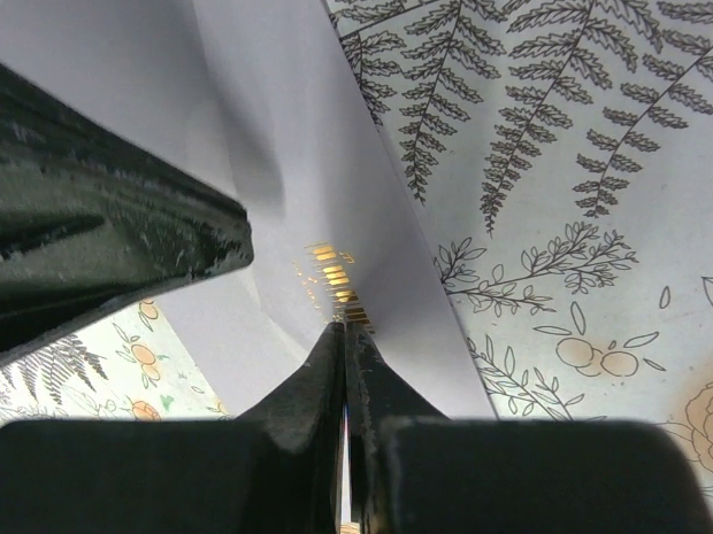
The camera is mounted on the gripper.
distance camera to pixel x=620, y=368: 12.4 cm
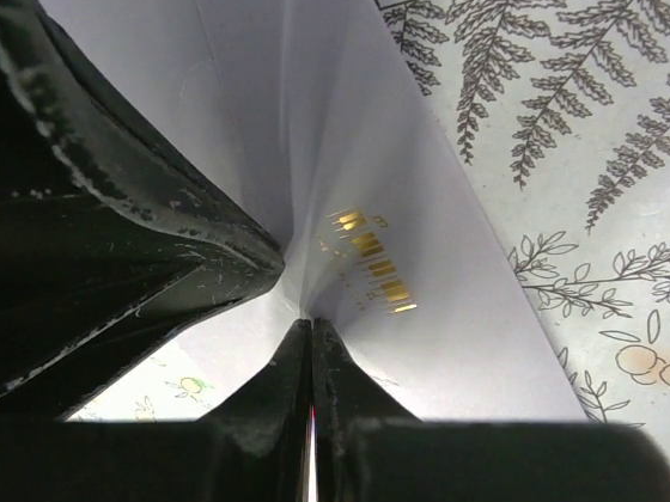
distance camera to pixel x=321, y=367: 10.3 cm
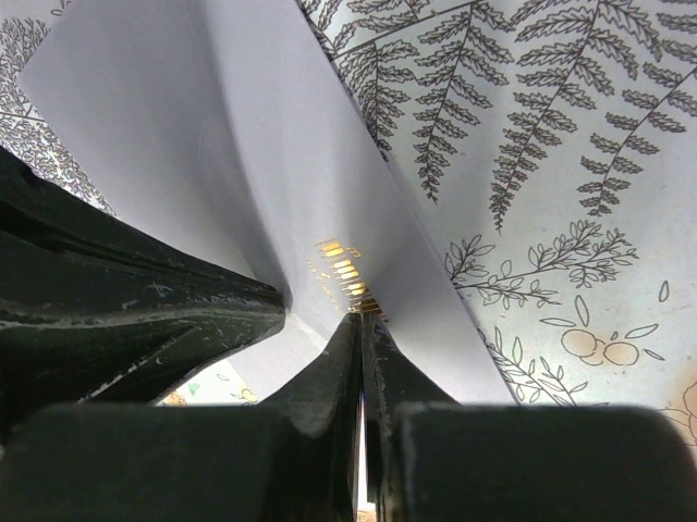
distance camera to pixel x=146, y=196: 17.0 cm
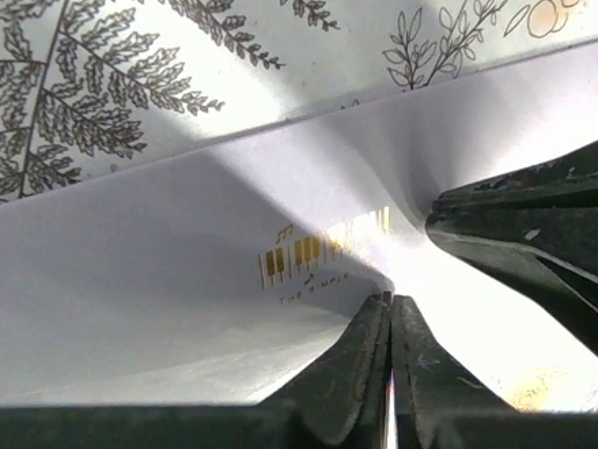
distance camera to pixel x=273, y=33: 10.5 cm
